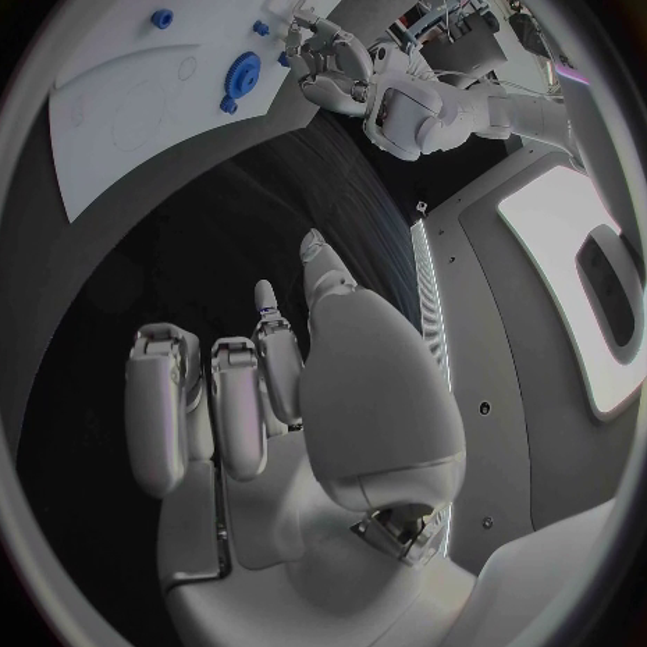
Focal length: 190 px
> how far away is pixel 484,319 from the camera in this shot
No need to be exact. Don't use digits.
One hundred twenty-three centimetres
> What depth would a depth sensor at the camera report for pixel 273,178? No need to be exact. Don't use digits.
Seventy-nine centimetres
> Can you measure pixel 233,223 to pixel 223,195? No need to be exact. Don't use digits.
Eleven centimetres
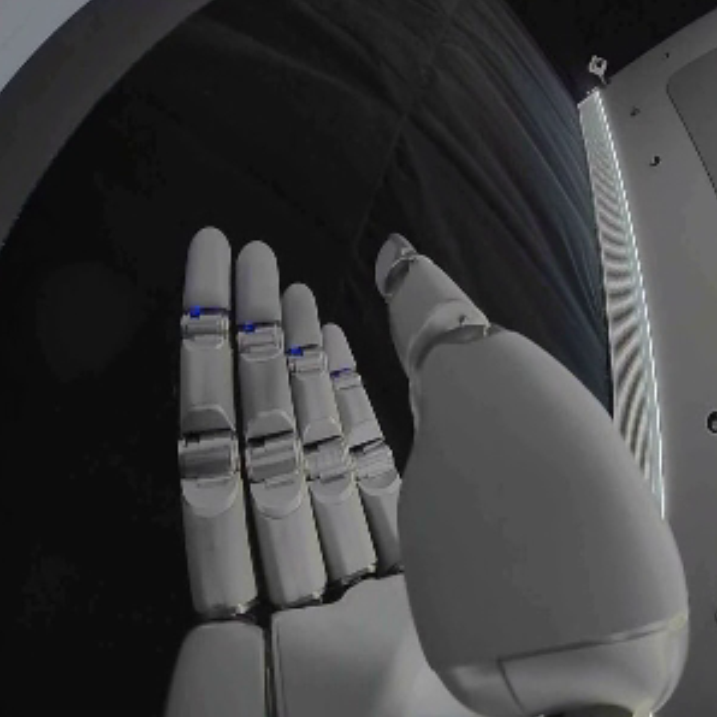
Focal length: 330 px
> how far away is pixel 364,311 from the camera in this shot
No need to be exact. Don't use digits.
Sixty-one centimetres
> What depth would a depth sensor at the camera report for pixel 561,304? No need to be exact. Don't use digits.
One hundred two centimetres
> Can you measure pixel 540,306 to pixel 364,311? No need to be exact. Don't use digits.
Sixty-six centimetres
